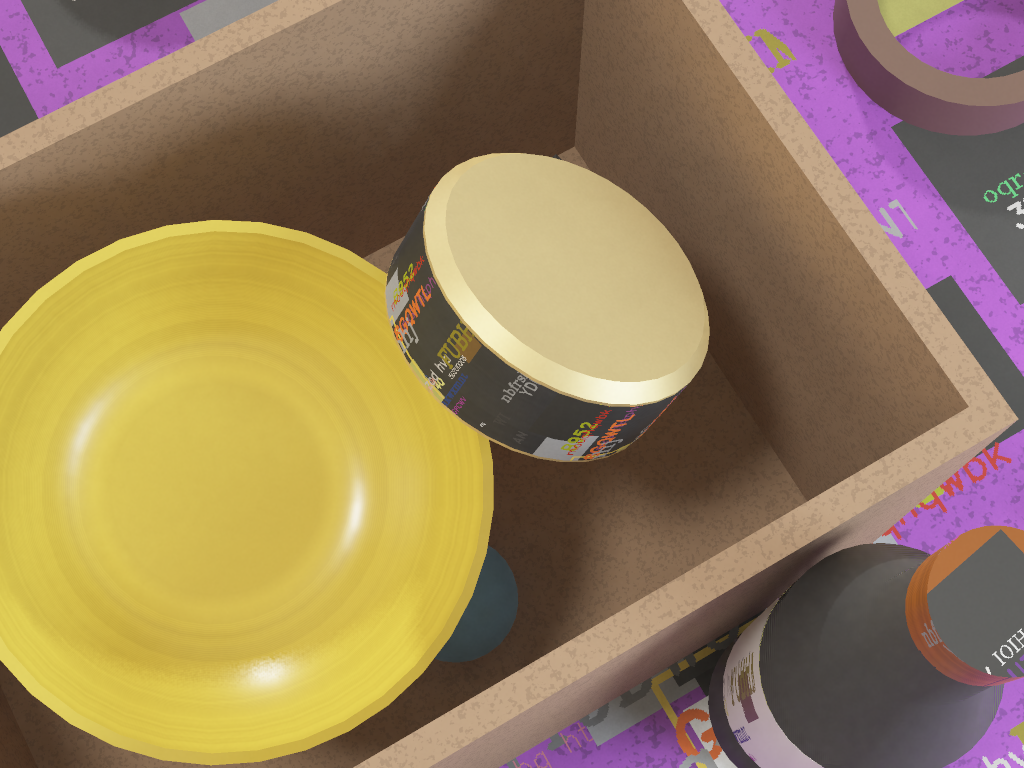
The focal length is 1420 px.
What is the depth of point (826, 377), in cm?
43.7
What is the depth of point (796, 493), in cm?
52.0
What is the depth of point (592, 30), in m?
0.473
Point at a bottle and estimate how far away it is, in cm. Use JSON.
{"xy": [877, 658], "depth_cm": 32.2}
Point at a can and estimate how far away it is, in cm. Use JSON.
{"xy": [545, 307], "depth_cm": 35.8}
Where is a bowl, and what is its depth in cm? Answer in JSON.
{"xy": [226, 496], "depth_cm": 40.4}
